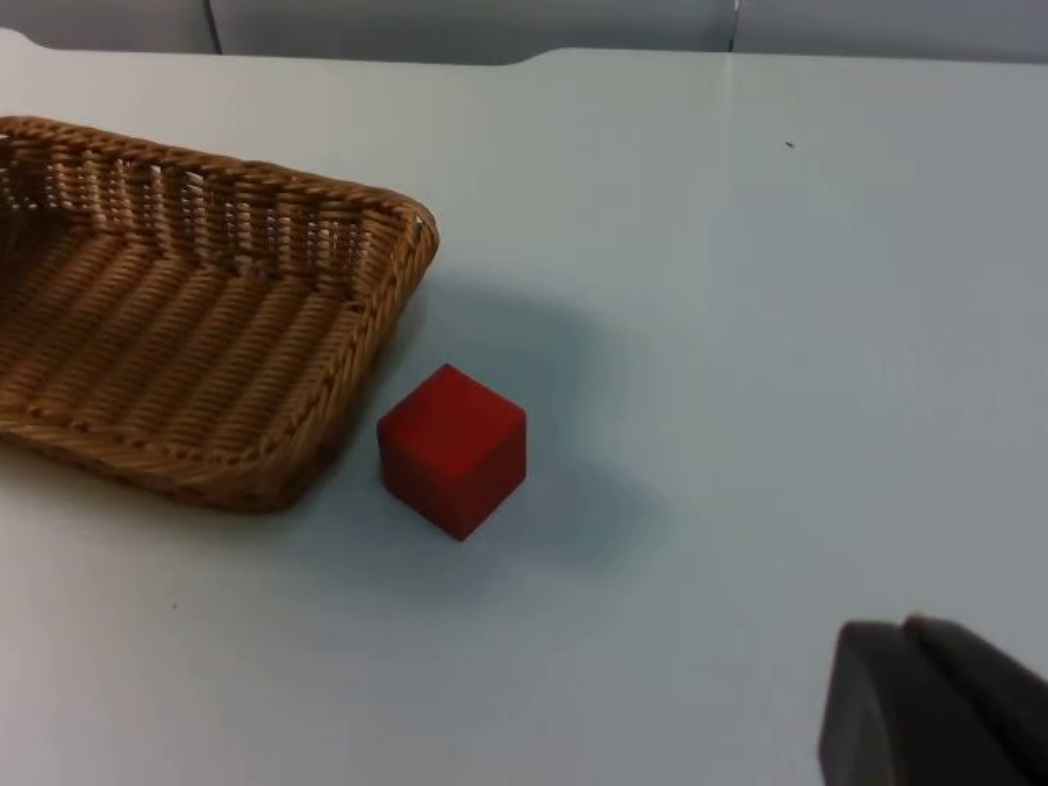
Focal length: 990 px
Query: Consider the basket at (197, 328). Is the cube at (454, 451) to its right or its left in the image?
Result: Right.
Query: Does the cube at (454, 451) have a width smaller than 100 millimeters? Answer yes or no.
Result: Yes.
Query: If the cube at (454, 451) were slid to the basket at (197, 328), which way would it move in the image, down or up?
Result: Up.
